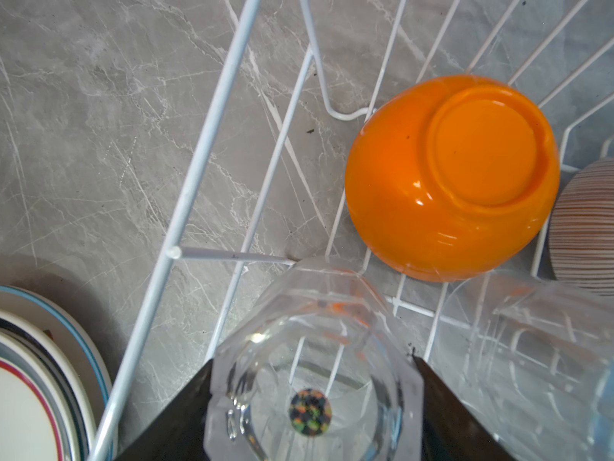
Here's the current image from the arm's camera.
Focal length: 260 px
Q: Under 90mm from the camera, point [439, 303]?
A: No.
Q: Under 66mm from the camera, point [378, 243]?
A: No.
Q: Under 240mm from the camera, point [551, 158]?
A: Yes.
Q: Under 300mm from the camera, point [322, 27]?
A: Yes.
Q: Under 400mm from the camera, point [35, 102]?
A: Yes.
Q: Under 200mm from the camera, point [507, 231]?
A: Yes.
